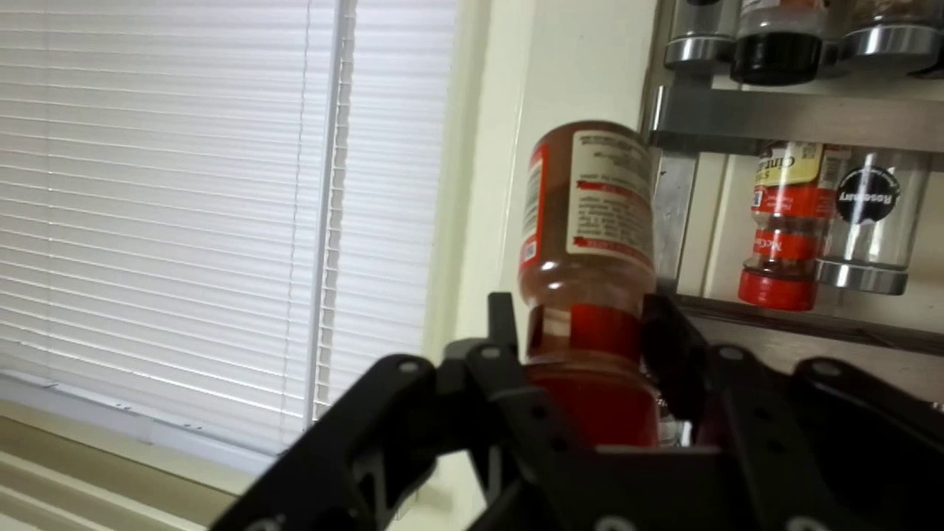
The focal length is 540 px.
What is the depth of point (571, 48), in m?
0.373
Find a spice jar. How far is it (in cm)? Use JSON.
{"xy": [893, 37], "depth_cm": 27.2}
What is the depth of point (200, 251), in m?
0.624
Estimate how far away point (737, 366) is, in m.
0.120
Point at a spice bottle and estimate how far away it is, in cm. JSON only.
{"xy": [585, 273], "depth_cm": 15.4}
